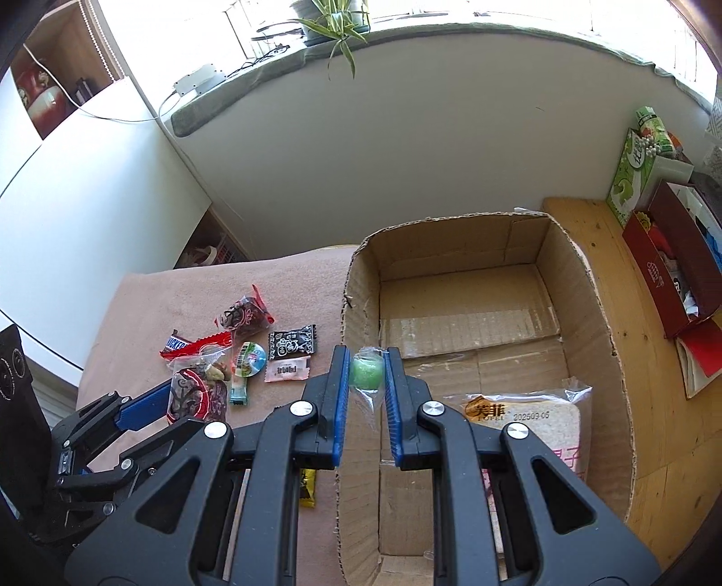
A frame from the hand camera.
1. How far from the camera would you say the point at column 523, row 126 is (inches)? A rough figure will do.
18 in
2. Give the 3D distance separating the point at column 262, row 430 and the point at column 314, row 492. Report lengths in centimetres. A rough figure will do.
16 cm
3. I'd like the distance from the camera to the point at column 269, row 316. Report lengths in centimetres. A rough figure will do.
26 cm
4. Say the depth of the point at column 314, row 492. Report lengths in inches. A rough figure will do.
7 in
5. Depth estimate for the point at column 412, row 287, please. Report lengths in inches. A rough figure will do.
10 in
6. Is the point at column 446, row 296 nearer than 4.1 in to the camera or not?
No
